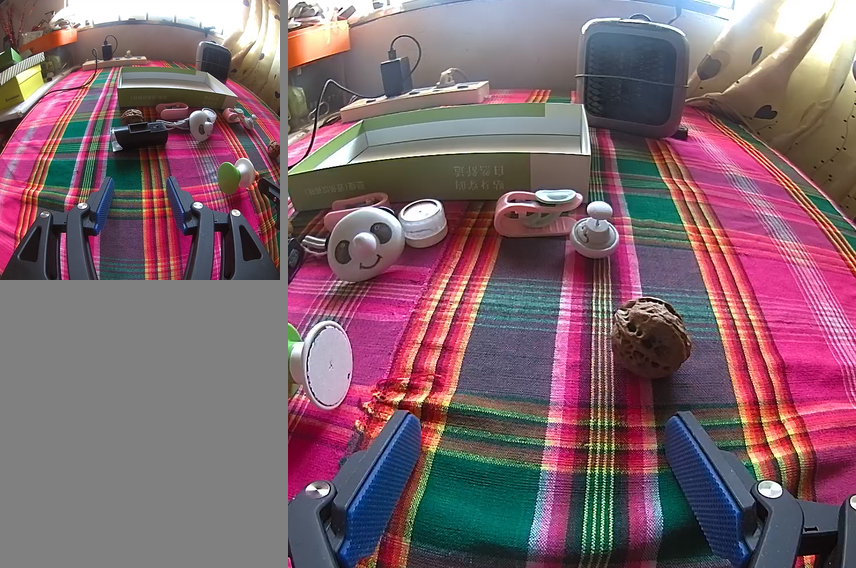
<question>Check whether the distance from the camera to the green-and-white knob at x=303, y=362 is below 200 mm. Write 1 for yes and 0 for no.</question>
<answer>1</answer>
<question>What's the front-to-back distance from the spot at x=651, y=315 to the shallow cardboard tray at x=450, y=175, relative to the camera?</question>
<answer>95 mm</answer>
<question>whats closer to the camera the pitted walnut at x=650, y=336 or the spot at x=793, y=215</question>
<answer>the pitted walnut at x=650, y=336</answer>
